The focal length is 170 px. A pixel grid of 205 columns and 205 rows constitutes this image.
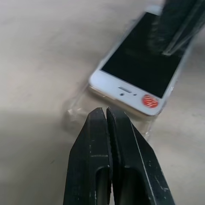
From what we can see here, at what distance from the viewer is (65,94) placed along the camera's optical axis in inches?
5.32

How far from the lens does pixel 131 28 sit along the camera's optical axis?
0.532 ft

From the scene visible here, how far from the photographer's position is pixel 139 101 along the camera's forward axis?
0.394 ft

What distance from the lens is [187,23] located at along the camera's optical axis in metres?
0.089

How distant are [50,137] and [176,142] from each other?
0.287 ft

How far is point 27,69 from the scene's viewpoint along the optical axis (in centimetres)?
14.6

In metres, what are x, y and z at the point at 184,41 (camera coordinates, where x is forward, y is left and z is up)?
(0.091, -0.043, 0.032)

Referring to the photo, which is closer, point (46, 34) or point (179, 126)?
point (179, 126)

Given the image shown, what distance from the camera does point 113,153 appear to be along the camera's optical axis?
65 millimetres

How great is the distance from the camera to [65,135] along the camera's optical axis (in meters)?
0.117

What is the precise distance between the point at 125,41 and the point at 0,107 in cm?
11.9

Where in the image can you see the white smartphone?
[140,72]

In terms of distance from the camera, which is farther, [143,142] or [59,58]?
[59,58]

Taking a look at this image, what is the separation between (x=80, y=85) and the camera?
0.461 feet

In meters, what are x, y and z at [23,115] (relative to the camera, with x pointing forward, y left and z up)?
(0.123, 0.060, -0.010)

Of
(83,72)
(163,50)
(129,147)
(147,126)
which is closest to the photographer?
(129,147)

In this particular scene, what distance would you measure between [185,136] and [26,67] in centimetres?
14.1

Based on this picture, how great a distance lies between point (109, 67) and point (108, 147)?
85mm
